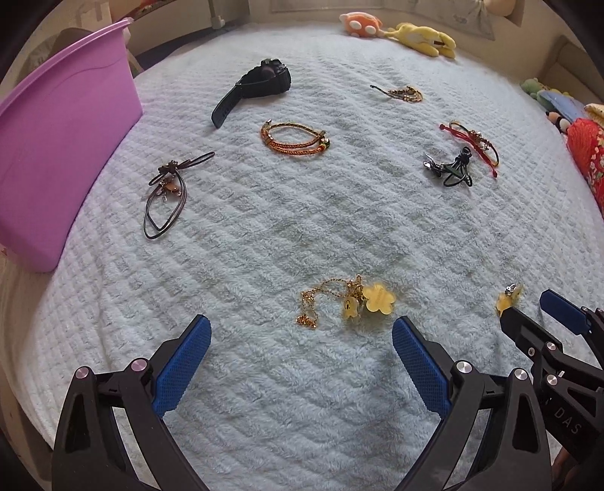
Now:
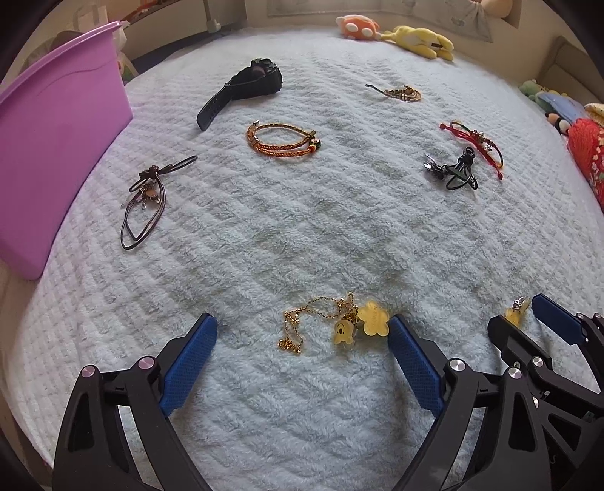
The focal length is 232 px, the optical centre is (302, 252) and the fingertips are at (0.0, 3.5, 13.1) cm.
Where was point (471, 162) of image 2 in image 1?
[467, 161]
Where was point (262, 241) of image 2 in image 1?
[281, 230]
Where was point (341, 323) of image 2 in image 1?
[348, 300]
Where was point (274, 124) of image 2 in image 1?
[286, 123]
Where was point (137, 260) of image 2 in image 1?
[162, 249]
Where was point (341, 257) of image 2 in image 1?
[350, 244]
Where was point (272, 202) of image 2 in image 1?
[288, 196]
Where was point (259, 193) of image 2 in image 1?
[276, 188]
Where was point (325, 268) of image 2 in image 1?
[337, 254]
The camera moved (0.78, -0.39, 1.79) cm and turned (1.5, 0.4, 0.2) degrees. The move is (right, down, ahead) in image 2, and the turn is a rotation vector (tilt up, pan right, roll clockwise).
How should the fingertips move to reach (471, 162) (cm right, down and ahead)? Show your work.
Same point in image 1: (467, 161)
Lens distortion: too large to triangulate
Depth by eye ≈ 15.6 cm
Right of the camera ≈ 15.2 cm
Down from the camera ≈ -8.1 cm
From the fingertips = (right, down, depth) - fingertips = (15.2, -8.1, 15.6) - (0.0, 3.5, 13.1) = (15.2, -11.6, 2.5) cm
Between the fingers? no
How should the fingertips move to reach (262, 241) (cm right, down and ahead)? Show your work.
Same point in image 1: (281, 230)
Lens distortion: small
Corrected for the turn = (281, 230) rotated by (-1.5, -0.4, -0.2) degrees = (279, 236)
Shift in x = 279 - 262 = 17 px
Pixels from centre = 279 - 302 = -23 px
Depth = (focal length * move right - pixels from centre * move ahead) / shift = (232 * 0.78 - (-23) * 1.79) / 17 = (180.96 - (-41.17)) / 17 = 222.13 / 17 = 13.1 cm
Right of the camera = (x - centre x) * depth / focal length = (262 - 302) * 13.1 / 232 = -2.3 cm
Down from the camera = (y - centre y) * depth / focal length = (241 - 252) * 13.1 / 232 = -0.6 cm
From the fingertips = (right, down, depth) - fingertips = (-2.3, -0.6, 13.1) - (0.0, 3.5, 13.1) = (-2.3, -4.1, 0.0) cm
Between the fingers? no
